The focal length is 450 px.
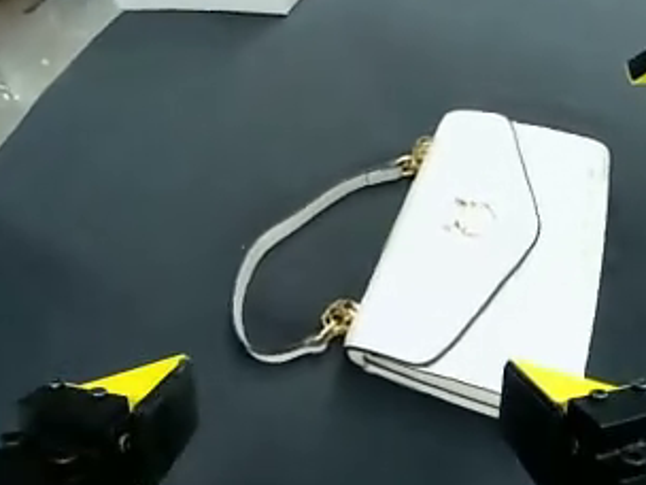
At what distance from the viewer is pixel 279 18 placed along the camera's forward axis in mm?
510

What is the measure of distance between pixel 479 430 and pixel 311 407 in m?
0.109

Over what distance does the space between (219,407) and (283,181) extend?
0.622 feet

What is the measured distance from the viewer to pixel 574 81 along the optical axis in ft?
1.321

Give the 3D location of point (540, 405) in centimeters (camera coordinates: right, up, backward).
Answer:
(4.8, -3.7, -8.8)

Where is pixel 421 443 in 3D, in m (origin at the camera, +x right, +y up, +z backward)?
(0.060, -0.127, -0.259)

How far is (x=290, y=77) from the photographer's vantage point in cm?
44.6

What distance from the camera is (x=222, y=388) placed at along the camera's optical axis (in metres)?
0.293

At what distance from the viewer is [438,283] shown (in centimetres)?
24.9

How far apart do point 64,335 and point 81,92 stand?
324 mm

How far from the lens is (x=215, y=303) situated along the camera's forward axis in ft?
1.069

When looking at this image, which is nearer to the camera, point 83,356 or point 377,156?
point 83,356

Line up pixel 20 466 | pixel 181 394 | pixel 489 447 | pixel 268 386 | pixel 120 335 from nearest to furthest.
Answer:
pixel 20 466
pixel 181 394
pixel 489 447
pixel 268 386
pixel 120 335

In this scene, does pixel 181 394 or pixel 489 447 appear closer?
pixel 181 394

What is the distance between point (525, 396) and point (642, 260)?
28.7 cm

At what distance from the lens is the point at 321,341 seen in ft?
0.985

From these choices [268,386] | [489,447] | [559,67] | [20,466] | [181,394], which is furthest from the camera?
[559,67]

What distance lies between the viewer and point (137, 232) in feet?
1.205

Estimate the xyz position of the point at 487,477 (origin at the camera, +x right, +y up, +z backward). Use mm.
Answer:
(100, -149, -241)

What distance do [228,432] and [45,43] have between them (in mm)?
2852

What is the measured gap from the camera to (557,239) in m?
0.254

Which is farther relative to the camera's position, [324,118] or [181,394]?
[324,118]

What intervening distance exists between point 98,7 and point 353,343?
2939mm
